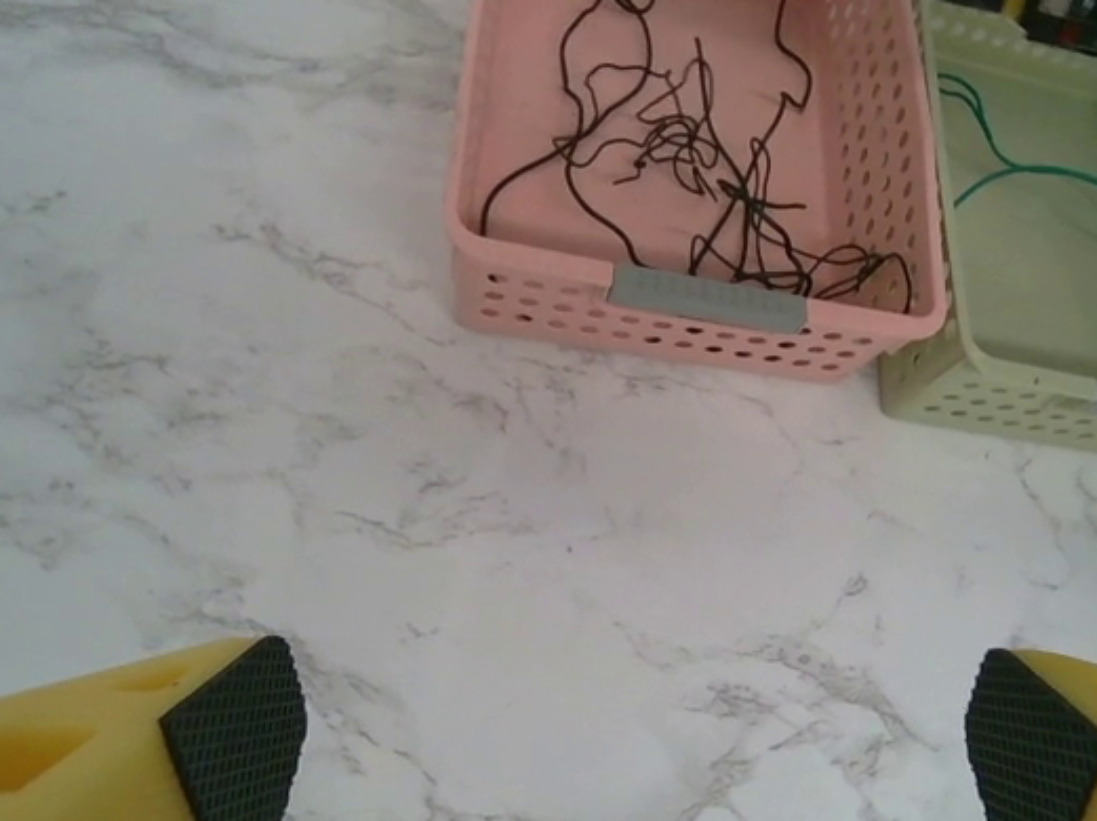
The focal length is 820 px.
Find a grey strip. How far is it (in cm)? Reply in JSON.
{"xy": [647, 289], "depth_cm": 31.1}
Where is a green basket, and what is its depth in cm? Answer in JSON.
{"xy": [1083, 342], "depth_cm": 46.5}
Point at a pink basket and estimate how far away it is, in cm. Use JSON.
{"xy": [544, 276], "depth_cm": 30.9}
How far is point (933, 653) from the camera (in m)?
0.378
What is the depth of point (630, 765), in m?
0.329
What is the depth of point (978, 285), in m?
0.460
